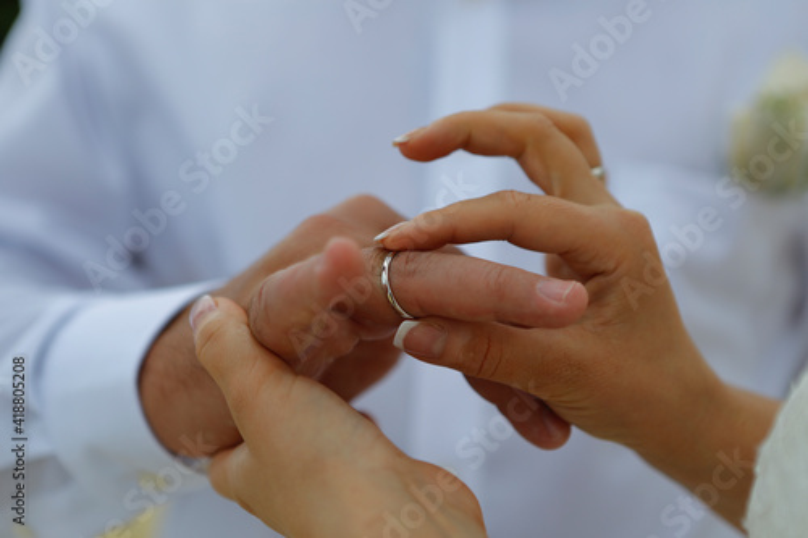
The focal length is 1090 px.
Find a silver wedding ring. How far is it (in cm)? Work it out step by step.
Pixel: (390, 286)
Edges: (385, 257), (404, 319)
Size in pixels = √((404 - 385)² + (319 - 257)²) = 65 px
Actual size ≈ 2.1 cm
Depth = focal length · actual size / size in pixels = 1090 · 2.1 / 65 = 35.2 cm
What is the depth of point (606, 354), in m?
0.358
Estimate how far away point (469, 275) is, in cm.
33.8
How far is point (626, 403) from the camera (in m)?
0.370
